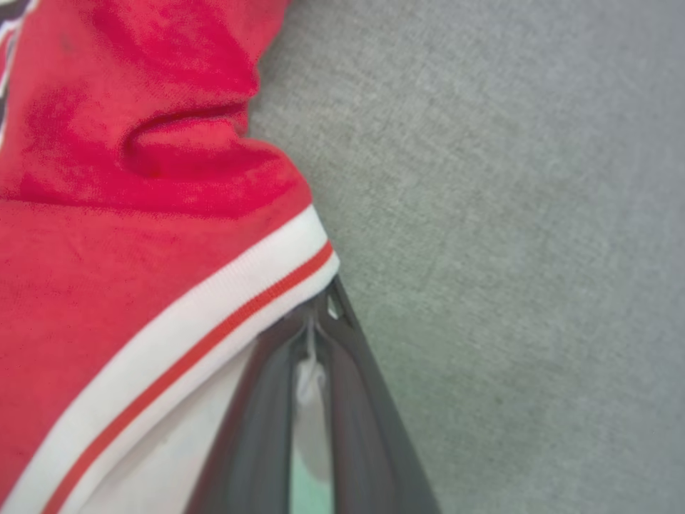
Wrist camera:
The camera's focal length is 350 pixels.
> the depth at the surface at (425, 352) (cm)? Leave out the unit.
11.4
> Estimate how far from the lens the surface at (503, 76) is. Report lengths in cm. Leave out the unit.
12.1
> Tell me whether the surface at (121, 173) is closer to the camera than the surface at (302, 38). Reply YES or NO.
YES.
